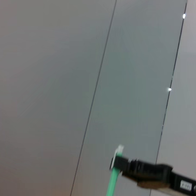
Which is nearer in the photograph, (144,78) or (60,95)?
(60,95)

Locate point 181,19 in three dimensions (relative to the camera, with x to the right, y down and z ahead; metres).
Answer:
(0.310, -0.293, 0.942)

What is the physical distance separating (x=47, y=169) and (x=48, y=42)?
25.7 centimetres

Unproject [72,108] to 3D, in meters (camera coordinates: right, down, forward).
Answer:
(-0.056, 0.024, 0.550)

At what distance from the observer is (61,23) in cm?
50.4

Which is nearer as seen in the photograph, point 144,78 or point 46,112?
point 46,112

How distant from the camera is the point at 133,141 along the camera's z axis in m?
0.758

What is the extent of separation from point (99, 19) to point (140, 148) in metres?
0.424

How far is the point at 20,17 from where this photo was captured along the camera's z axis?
1.420 ft

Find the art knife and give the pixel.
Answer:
(111, 184)

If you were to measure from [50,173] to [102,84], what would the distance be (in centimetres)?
24.3

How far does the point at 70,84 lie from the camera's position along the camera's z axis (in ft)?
1.770

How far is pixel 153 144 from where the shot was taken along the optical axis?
33.88 inches

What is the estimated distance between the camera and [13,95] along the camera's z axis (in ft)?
1.437

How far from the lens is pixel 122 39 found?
2.213 ft

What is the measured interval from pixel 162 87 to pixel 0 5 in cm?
62.2

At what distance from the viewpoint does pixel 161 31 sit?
2.744ft

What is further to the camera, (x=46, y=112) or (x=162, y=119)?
(x=162, y=119)
